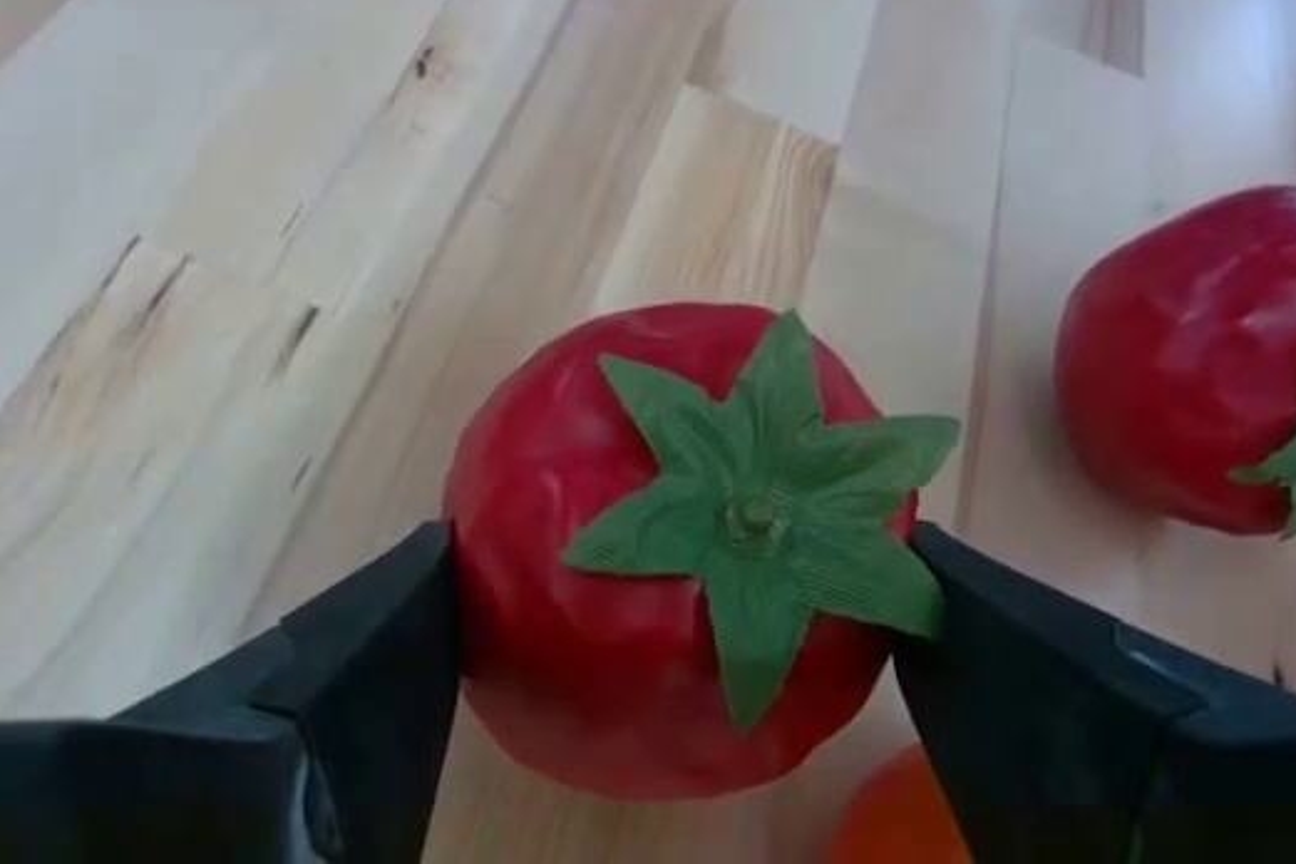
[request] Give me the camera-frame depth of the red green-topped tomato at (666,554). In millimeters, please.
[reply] 86 mm.
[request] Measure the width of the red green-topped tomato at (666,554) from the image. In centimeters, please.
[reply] 5.2 cm.
